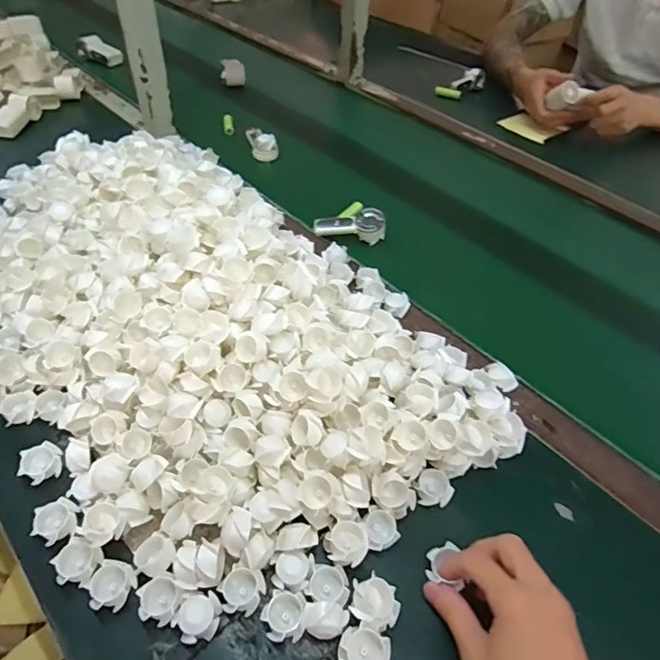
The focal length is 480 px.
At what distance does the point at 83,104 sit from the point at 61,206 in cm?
45.1

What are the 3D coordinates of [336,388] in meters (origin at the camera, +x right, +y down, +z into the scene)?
(0.005, 0.048, 0.392)

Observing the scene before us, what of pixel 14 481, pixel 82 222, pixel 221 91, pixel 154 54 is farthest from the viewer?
pixel 221 91

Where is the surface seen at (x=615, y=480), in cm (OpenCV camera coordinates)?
(27.1, 14.3, 45.6)

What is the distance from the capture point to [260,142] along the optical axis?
2.530ft

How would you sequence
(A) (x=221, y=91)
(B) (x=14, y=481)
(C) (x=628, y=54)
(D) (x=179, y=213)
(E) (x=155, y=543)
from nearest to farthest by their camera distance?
(E) (x=155, y=543)
(B) (x=14, y=481)
(D) (x=179, y=213)
(A) (x=221, y=91)
(C) (x=628, y=54)

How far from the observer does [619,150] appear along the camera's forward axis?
0.950 meters

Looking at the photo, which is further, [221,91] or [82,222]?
[221,91]

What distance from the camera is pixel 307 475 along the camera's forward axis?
0.367 metres

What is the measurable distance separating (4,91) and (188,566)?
85.2 centimetres

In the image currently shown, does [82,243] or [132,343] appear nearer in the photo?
[132,343]

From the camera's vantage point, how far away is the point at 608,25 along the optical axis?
1.038m

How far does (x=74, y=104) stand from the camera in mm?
888

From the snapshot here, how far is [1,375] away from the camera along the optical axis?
44.9 centimetres

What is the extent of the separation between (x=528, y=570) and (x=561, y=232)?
0.705 metres

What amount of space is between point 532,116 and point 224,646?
38.35 inches

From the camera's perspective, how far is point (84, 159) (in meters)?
0.601

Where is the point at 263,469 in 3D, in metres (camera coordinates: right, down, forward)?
(-0.052, 0.111, 0.379)

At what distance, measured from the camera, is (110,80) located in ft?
3.610

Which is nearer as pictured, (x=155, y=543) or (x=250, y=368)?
(x=155, y=543)

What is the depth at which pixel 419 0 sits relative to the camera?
1.986 m

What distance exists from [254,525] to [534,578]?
19.5 cm

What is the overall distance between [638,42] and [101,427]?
127.2cm
